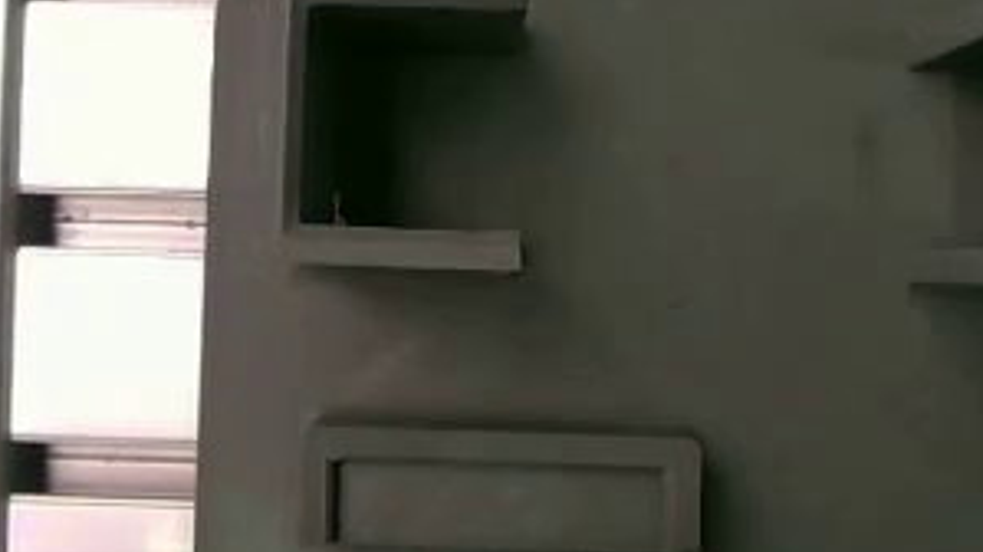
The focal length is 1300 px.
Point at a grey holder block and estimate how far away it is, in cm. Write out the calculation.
Location: (511, 491)
Endpoints: (303, 482), (697, 499)
Size in pixels = sqrt((697 - 303)^2 + (499 - 482)^2) = 394 px
Physical size: about 5.8 cm
Depth = focal length * physical size / size in pixels = 1300 * 5.8 / 394 = 19.1 cm
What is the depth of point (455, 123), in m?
0.202
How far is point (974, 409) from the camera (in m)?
0.200
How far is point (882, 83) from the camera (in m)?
0.202
